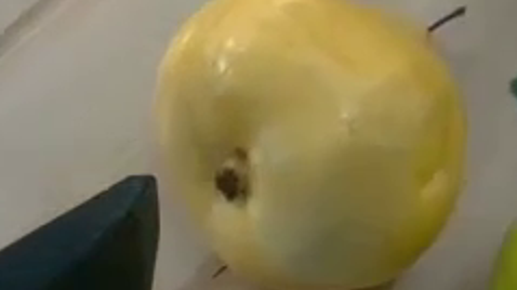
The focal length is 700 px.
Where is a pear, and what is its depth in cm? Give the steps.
Location: (310, 130)
Opposite edges: (158, 135), (466, 135)
Apparent span = 466 − 158 = 308 px
Real span ≈ 7.4 cm
Depth = focal length × real span / apparent span = 700 × 7.4 / 308 = 16.8 cm
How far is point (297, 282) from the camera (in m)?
0.164
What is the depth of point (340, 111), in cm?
15.2
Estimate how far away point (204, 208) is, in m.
0.168
